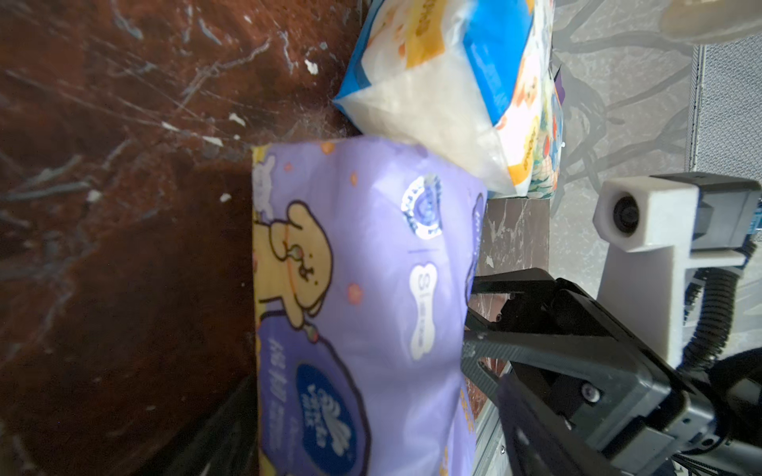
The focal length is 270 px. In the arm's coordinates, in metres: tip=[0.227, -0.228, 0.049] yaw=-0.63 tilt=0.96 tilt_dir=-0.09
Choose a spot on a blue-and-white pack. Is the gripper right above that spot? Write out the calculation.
Blue-and-white pack: pixel (437, 83)
Where the gripper would land: (311, 355)
Offset right in the picture: about 0.017 m
Offset up in the picture: about 0.101 m
Picture right, in the arm's axes = (cos(yaw), sin(yaw)) = (cos(-0.63), sin(-0.63)) = (0.808, -0.589)
Picture up, in the arm's axes = (-sin(yaw), cos(yaw)) = (0.589, 0.808)
Move = offset right * picture right + offset up * picture up = 0.017 * (0.808, -0.589) + 0.101 * (0.589, 0.808) = (0.073, 0.072) m
New position = tip + move = (0.227, -0.228) + (0.073, 0.072) = (0.300, -0.156) m
Distance to move = sqrt(0.073^2 + 0.072^2) = 0.103 m
Lined up (within 0.02 m)? 0.103 >= 0.02, so no
